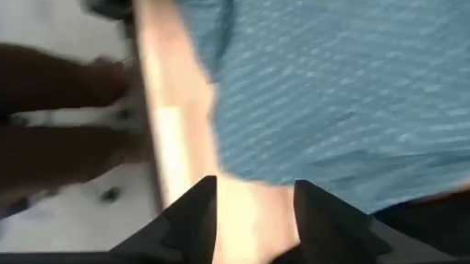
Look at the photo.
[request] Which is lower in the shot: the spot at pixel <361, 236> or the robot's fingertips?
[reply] the spot at pixel <361, 236>
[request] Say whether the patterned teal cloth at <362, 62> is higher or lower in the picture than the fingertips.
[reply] higher
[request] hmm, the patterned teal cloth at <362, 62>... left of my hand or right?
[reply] right
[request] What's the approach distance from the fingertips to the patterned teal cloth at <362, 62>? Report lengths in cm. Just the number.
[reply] 10.4
